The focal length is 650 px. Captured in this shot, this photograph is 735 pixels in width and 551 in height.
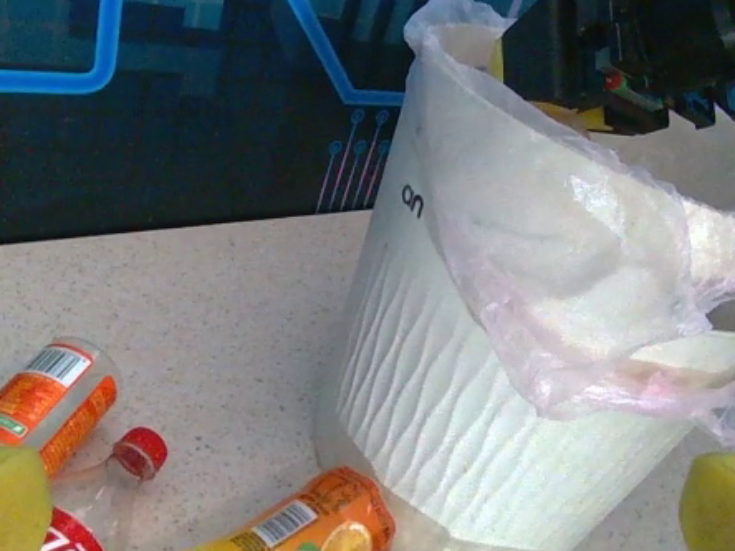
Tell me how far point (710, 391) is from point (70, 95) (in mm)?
501

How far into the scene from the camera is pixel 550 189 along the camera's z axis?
26.7cm

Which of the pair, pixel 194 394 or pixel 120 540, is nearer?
pixel 120 540

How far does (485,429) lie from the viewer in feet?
1.138

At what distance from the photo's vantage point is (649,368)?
289mm

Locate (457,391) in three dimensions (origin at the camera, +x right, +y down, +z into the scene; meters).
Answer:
(0.048, 0.061, 0.345)

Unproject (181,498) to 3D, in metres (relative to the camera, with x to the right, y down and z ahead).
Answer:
(-0.120, 0.144, 0.418)

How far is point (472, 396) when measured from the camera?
0.340 metres

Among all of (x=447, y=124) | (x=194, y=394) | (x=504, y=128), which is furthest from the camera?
(x=194, y=394)

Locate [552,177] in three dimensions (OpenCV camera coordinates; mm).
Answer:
(76, -40, 266)

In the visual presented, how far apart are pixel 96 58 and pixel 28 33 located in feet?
0.178

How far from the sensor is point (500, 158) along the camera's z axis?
27.9cm

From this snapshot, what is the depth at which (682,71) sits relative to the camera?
291 mm

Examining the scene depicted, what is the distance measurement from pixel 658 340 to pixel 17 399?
0.336m

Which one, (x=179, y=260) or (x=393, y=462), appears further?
(x=179, y=260)

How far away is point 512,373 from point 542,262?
49mm

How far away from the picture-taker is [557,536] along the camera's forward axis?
407 millimetres

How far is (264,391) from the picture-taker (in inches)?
20.28

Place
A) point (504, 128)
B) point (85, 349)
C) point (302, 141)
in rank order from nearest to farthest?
point (504, 128) → point (85, 349) → point (302, 141)

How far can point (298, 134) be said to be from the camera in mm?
687

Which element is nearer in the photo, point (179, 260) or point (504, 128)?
point (504, 128)

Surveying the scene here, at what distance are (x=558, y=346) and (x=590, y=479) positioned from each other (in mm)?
131

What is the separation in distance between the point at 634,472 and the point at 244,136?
1.521ft
